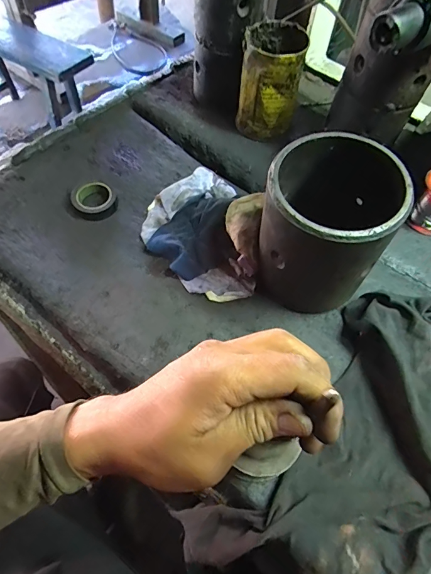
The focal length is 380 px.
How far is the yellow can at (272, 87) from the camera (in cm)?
47.1
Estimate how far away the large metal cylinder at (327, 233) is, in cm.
34.2
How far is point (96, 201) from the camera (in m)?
0.423
